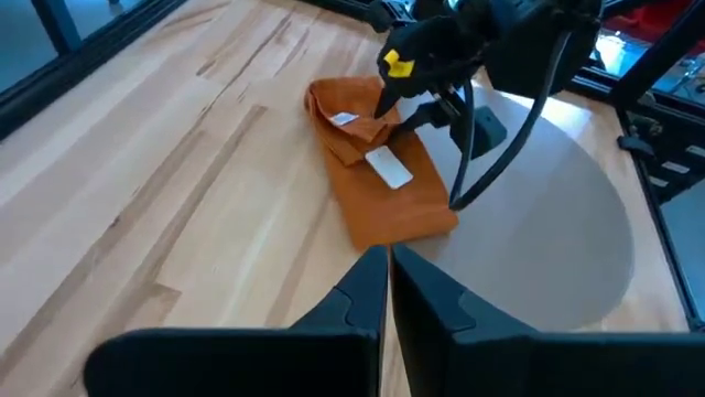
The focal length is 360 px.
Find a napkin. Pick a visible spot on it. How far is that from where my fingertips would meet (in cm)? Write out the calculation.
Where the fingertips would meet: at (388, 265), depth ≈ 11.0 cm
Napkin: at (379, 189), depth ≈ 38.0 cm
Ahead = object depth - fingertip depth = 38.0 - 11.0 = 27.0 cm
Right of the fingertips ≈ 1.5 cm
Down from the fingertips ≈ -3.3 cm
Straight-line distance = √(ahead² + right² + down²) = √(27.0² + 1.5² + (-3.3)²) = 27.2 cm
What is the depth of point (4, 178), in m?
0.32
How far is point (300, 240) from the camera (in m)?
0.34
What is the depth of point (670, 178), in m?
0.65
